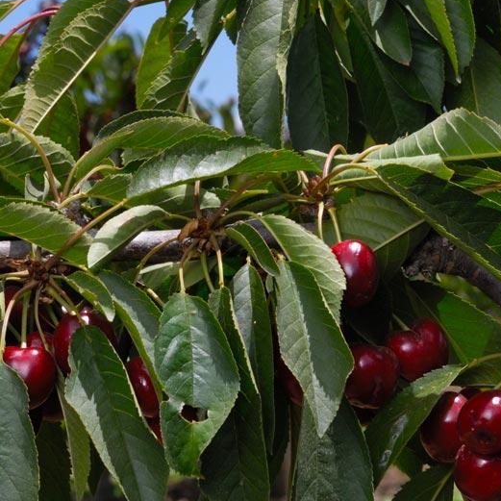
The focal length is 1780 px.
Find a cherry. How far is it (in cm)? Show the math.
Location: (357, 271)
Opposite edges: (350, 238), (363, 304)
Span in the image = sqrt((363 - 350)^2 + (304 - 238)^2) = 67 px
True span: about 2.6 cm
Distance from the camera = focal length * true span / span in the image = 1780 * 2.6 / 67 = 69.1 cm
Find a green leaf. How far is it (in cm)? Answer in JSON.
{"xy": [115, 424], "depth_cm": 66.1}
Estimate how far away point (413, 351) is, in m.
0.711
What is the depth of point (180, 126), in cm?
72.5
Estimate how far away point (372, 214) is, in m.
0.722
